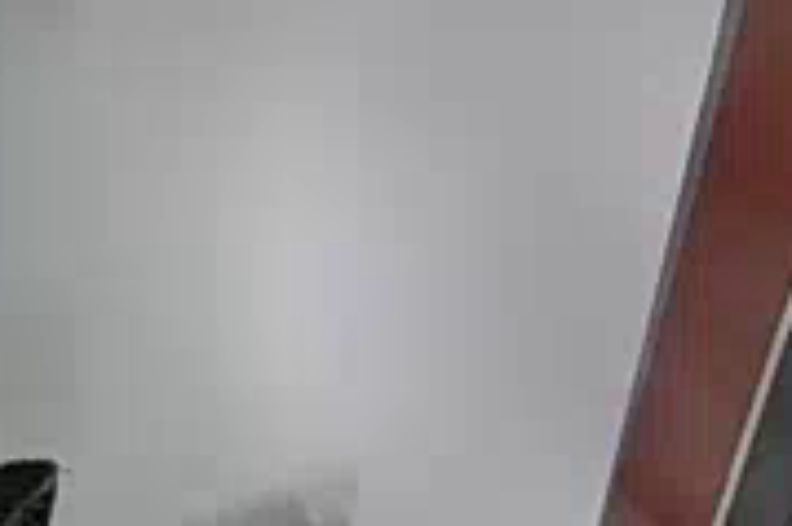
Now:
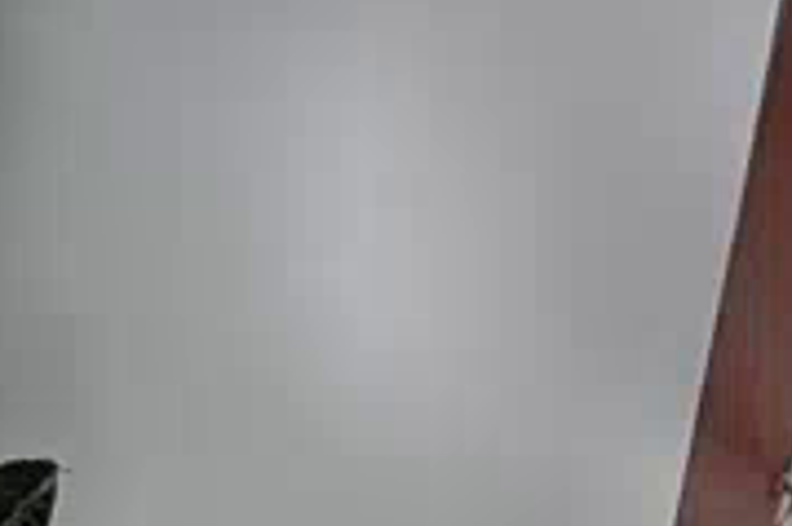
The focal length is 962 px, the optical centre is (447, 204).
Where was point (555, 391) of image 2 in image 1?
[463, 479]
